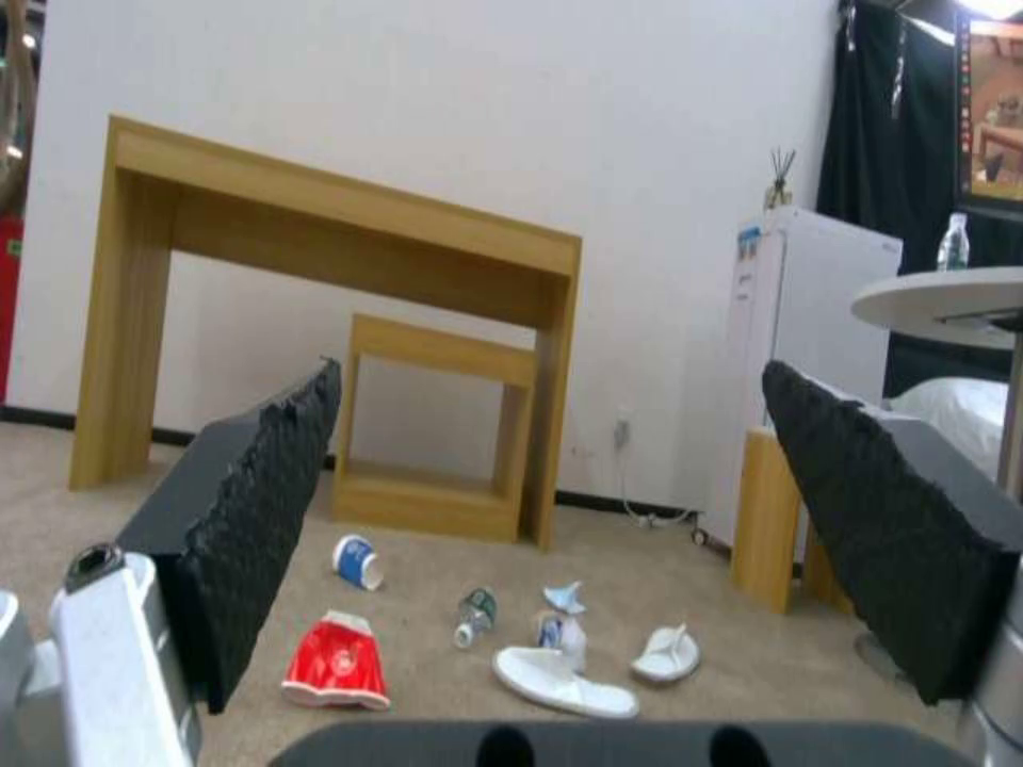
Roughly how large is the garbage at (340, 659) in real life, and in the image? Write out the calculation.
Physical size ≈ 13.7 cm
Endpoints: (293, 656), (380, 662)
Size in pixels = √((380 - 293)² + (662 - 656)²) = 87 px
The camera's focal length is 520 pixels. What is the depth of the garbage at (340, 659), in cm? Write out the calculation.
Distance = focal length × physical size / size in pixels = 520 × 13.7 / 87 = 81.9 cm
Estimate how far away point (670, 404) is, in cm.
252.9
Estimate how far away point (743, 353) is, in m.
2.060
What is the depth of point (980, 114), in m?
1.098
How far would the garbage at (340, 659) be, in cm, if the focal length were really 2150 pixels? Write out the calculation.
Distance = focal length × physical size / size in pixels = 2150 × 13.7 / 87 = 338.6 cm
